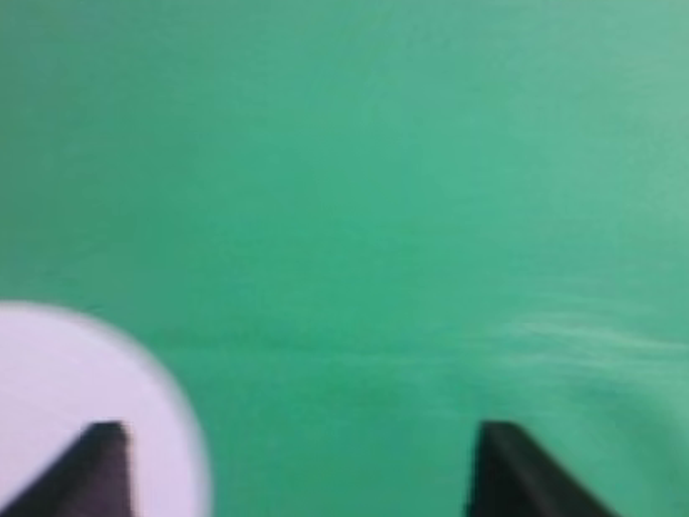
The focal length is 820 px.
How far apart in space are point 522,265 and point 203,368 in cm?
10.8

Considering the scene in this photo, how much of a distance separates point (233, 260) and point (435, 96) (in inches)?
3.22

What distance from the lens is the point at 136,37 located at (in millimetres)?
221

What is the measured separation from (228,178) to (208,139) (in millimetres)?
12

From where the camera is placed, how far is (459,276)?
0.848 feet

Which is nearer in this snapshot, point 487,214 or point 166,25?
point 166,25

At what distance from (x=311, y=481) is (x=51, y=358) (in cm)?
8.3

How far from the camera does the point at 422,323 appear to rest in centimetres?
25.3

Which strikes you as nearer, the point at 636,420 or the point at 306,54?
the point at 306,54

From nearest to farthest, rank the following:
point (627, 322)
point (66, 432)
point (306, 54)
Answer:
point (66, 432)
point (306, 54)
point (627, 322)

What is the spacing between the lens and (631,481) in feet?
0.93

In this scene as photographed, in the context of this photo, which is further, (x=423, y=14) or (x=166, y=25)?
(x=423, y=14)

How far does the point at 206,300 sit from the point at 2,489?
0.07m

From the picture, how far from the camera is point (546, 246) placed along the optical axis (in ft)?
0.89

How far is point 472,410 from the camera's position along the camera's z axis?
260mm

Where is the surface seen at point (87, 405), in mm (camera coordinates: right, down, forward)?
(-66, 38, 208)

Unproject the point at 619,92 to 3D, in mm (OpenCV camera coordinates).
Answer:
(91, -55, 282)

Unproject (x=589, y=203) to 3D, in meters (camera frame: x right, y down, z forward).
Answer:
(0.080, -0.018, 0.277)

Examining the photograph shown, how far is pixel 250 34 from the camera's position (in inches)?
9.18

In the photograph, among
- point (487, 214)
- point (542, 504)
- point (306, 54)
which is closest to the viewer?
point (542, 504)

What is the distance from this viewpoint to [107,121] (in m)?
0.22

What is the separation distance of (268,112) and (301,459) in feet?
0.33

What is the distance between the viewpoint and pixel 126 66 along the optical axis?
22.0 centimetres
